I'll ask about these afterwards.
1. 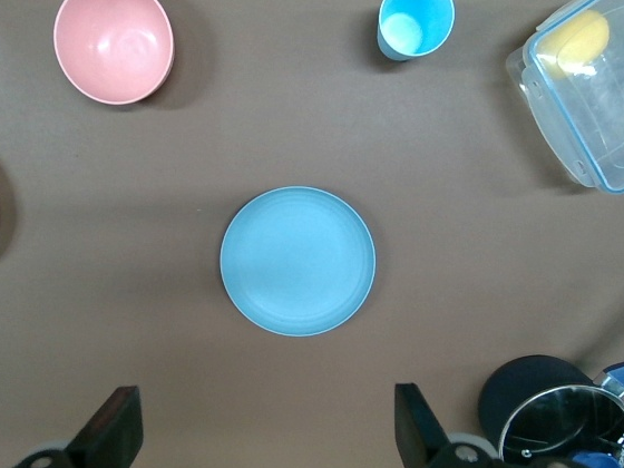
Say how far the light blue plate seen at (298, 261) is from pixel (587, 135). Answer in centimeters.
about 37.3cm

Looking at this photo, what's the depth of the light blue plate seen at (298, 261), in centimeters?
about 57.0cm

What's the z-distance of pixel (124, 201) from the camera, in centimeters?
about 55.7cm

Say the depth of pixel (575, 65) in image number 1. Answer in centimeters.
about 48.4cm

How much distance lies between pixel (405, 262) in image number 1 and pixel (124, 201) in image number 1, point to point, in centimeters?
about 37.8cm

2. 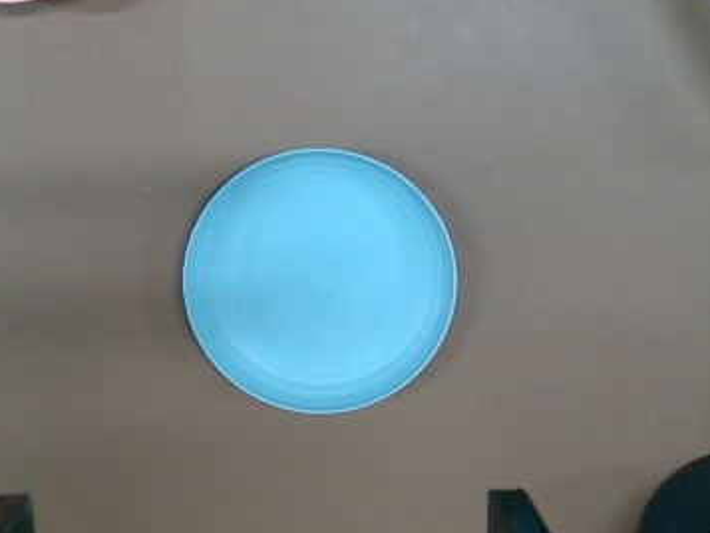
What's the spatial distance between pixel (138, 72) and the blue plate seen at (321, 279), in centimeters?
about 20.2cm

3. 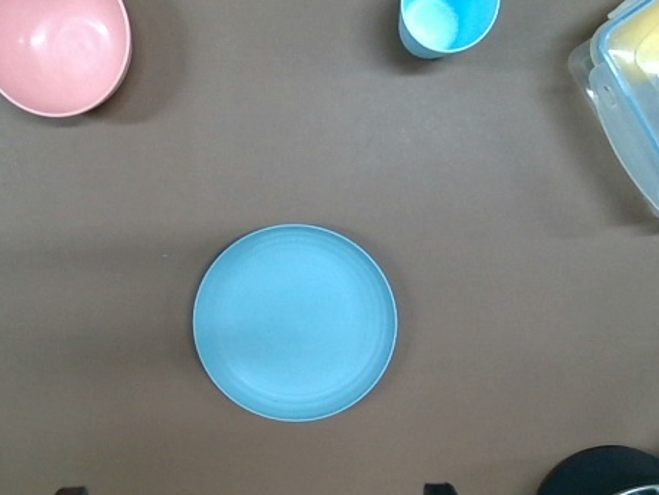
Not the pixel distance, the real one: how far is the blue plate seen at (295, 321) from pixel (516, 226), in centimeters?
about 23.5cm

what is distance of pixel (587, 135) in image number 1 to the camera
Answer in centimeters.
about 49.9cm

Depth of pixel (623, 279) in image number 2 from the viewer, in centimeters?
about 58.6cm

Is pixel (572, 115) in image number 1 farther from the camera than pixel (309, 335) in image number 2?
no

